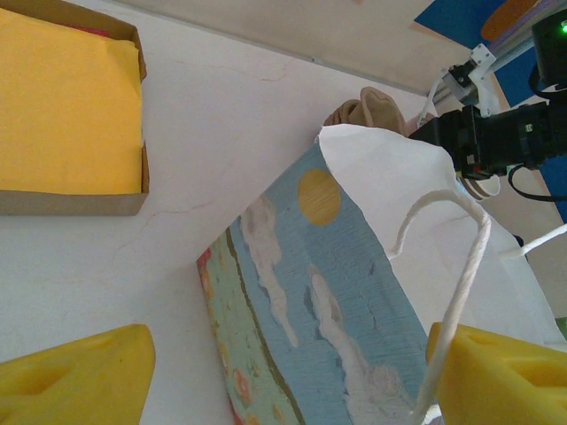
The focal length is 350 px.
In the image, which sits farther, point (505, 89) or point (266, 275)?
point (505, 89)

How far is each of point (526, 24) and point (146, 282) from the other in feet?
2.893

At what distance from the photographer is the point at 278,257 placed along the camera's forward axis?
23.9cm

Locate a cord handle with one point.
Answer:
(469, 266)

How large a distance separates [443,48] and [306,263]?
2.414 feet

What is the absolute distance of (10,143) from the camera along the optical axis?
304 mm

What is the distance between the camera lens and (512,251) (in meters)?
0.223

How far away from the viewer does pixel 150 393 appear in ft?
1.042

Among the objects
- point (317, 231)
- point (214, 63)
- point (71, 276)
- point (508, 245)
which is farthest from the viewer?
point (214, 63)

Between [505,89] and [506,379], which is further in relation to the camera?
[505,89]

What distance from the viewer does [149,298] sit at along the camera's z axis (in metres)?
0.346

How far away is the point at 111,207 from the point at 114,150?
0.060 meters

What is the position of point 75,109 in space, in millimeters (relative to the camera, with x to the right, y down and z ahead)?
(-209, -103, 346)

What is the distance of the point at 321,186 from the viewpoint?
191 millimetres

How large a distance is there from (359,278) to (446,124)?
0.877ft

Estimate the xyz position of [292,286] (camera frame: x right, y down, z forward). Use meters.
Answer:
(0.006, 0.049, 0.229)

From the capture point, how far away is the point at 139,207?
13.83 inches

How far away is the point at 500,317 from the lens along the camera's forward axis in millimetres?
223
